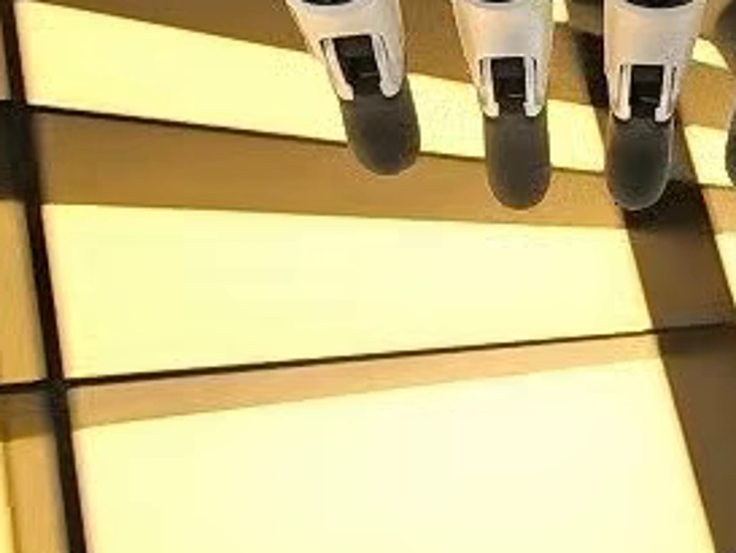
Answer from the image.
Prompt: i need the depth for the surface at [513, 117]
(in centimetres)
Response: Its depth is about 17.1 centimetres.

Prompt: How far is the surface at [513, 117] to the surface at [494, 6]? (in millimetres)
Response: Somewhere around 31 millimetres.

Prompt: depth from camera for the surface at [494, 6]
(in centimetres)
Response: Around 14.4 centimetres.

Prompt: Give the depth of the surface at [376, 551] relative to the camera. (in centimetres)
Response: It's 69.2 centimetres away.

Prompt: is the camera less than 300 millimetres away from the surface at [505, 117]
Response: Yes

